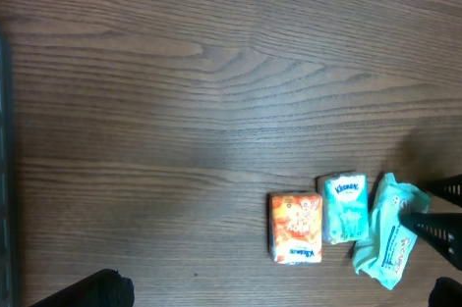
The distance separating the orange tissue pack at column 295, row 209 from the fingertips is 23.4 cm.
To line the gripper up with the teal wipes pack at column 380, row 251, it needs to move 11.6 cm to the right.
Measured from the fingertips, the teal tissue pack at column 341, row 187 is 25.5 cm away.
The teal wipes pack at column 380, row 251 has a depth from the camera of 36.5 cm.
